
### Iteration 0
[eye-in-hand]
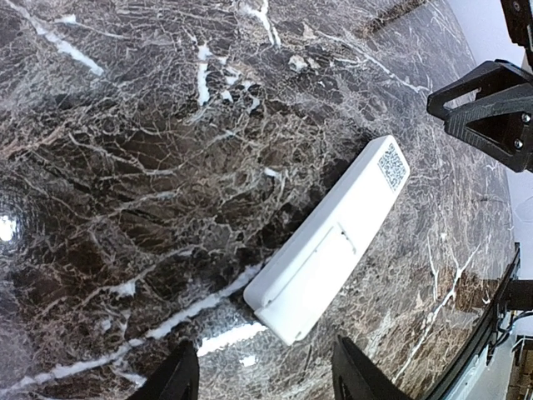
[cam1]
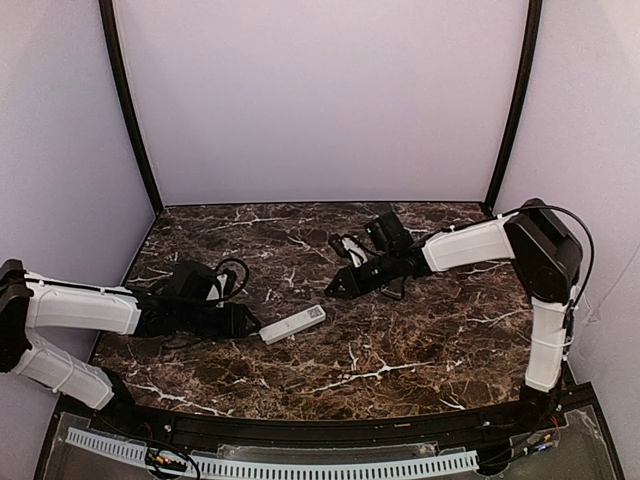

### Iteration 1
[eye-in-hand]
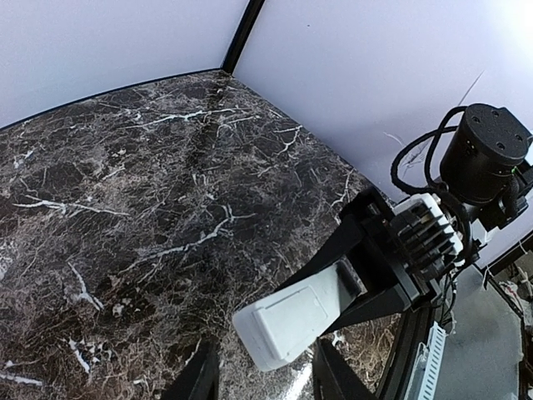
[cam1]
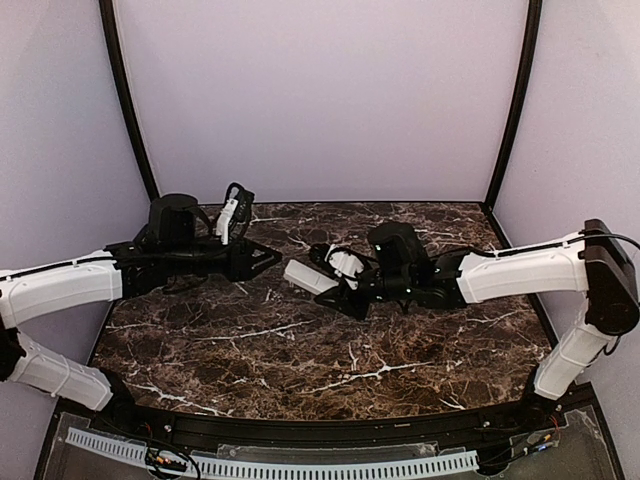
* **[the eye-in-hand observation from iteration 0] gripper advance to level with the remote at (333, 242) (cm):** 6.1
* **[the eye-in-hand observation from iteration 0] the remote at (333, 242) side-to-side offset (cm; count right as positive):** 3.6
